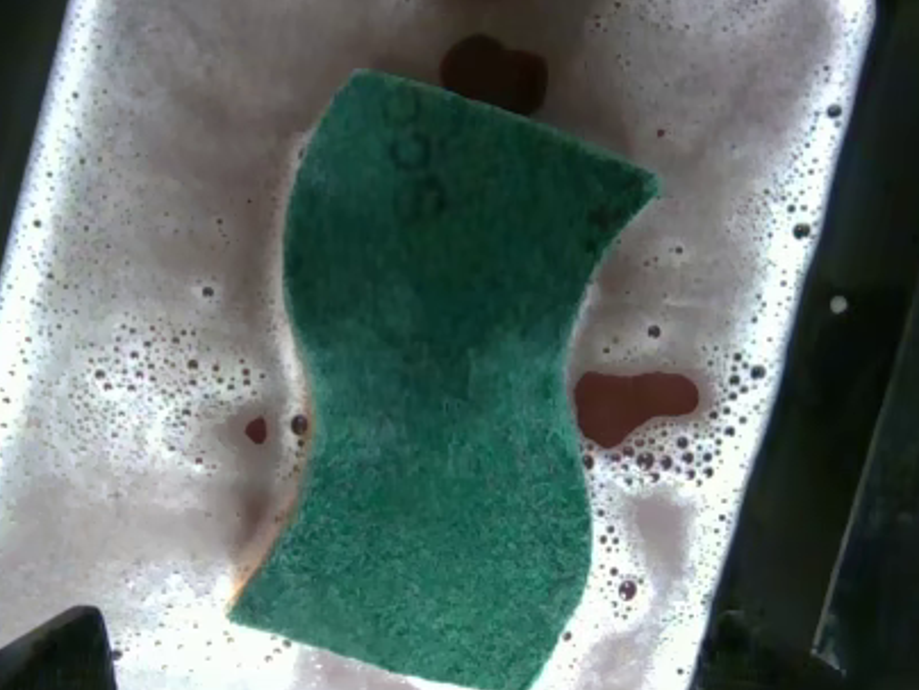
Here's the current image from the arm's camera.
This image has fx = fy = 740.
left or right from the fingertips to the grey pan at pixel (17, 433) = left
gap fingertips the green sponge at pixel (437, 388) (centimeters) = 6
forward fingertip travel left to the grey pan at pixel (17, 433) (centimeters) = 7
